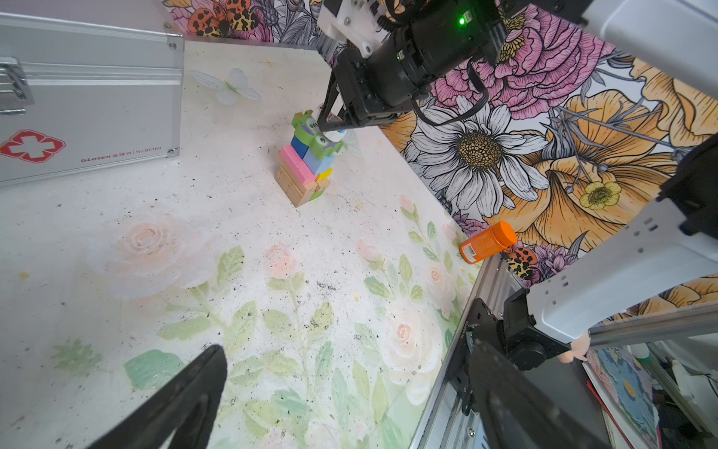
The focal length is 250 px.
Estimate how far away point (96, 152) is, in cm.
27.3
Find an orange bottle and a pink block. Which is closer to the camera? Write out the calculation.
Orange bottle: pixel (492, 240), depth ≈ 54.0 cm
Pink block: pixel (305, 176), depth ≈ 37.5 cm
Comparison: 37.5 < 54.0
Answer: pink block
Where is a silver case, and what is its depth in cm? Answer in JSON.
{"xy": [103, 69], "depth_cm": 21.8}
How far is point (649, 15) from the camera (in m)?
0.167
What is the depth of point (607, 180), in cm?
51.4
